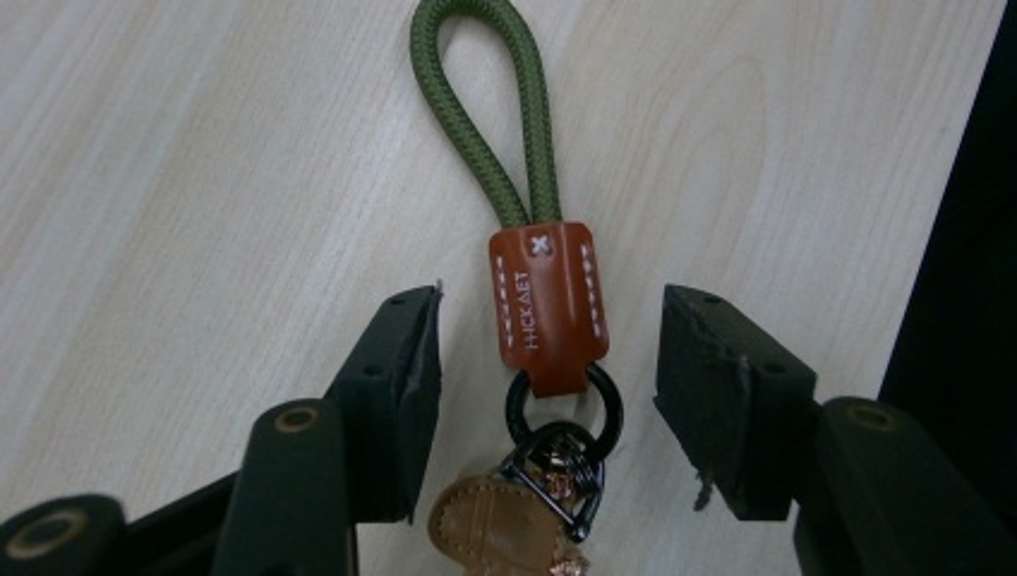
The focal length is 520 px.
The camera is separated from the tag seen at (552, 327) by 5 in.
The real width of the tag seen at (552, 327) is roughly 1 in.
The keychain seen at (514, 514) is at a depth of 4 in.
